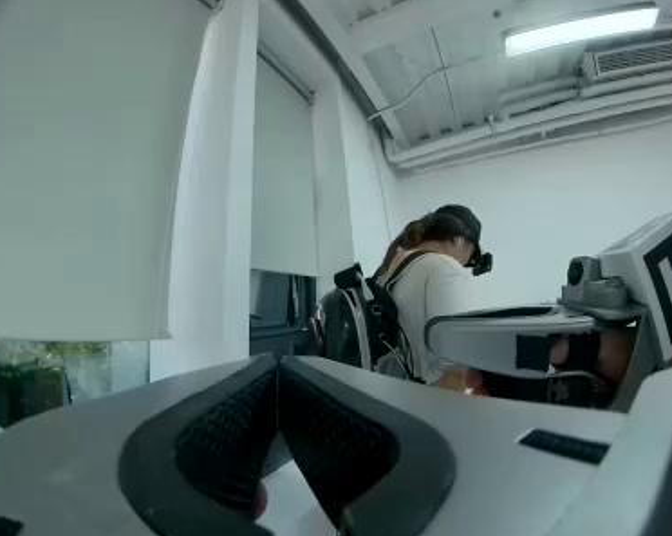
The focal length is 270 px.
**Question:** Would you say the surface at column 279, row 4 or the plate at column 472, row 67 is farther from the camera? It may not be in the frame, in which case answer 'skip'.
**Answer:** skip

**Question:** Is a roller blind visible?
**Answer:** Yes.

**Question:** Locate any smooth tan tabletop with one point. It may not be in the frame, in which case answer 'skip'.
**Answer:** skip

